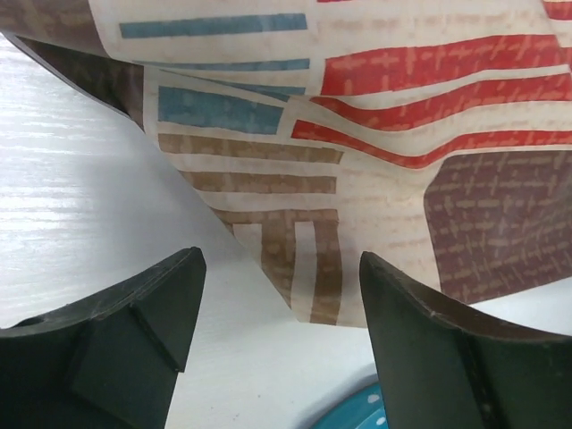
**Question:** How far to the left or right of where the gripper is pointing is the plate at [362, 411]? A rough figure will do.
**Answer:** right by 5cm

